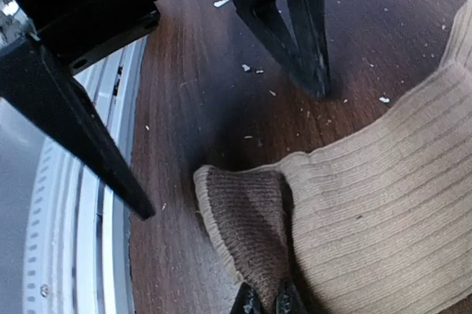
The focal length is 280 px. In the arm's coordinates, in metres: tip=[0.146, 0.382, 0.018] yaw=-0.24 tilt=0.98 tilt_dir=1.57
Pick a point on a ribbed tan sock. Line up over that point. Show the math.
Ribbed tan sock: pixel (408, 196)
Spot straight below the gripper: (269, 293)
Offset right in the picture: about 0.056 m
Offset up in the picture: about 0.032 m
Picture right, in the arm's axes = (cos(yaw), sin(yaw)) = (cos(-0.24), sin(-0.24)) = (0.971, -0.238)
Picture up, in the arm's axes = (-sin(yaw), cos(yaw)) = (0.238, 0.971)
Move = offset right * picture right + offset up * picture up = 0.056 * (0.971, -0.238) + 0.032 * (0.238, 0.971) = (0.062, 0.018) m
New position = tip + move = (0.146, 0.382) + (0.062, 0.018) = (0.208, 0.400) m
Distance to move = sqrt(0.062^2 + 0.018^2) = 0.065 m
Lined up before the move (within 0.02 m)? 0.065 >= 0.02, so no
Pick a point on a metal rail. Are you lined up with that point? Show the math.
Metal rail: pixel (82, 277)
Spot straight below the gripper: (269, 293)
Offset right in the picture: about -0.132 m
Offset up in the picture: about -0.002 m
Picture right, in the arm's axes = (cos(yaw), sin(yaw)) = (cos(-0.24), sin(-0.24)) = (0.971, -0.238)
Picture up, in the arm's axes = (-sin(yaw), cos(yaw)) = (0.238, 0.971)
Move = offset right * picture right + offset up * picture up = -0.132 * (0.971, -0.238) + (-0.002) * (0.238, 0.971) = (-0.129, 0.029) m
New position = tip + move = (0.146, 0.382) + (-0.129, 0.029) = (0.017, 0.411) m
Distance to move = sqrt((-0.129)^2 + 0.029^2) = 0.132 m
Lined up (within 0.02 m)? 0.132 >= 0.02, so no
